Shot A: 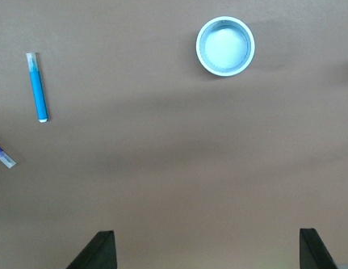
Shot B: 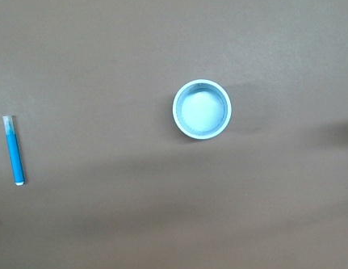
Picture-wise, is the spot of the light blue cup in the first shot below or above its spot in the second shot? above
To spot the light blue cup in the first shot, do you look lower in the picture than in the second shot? no
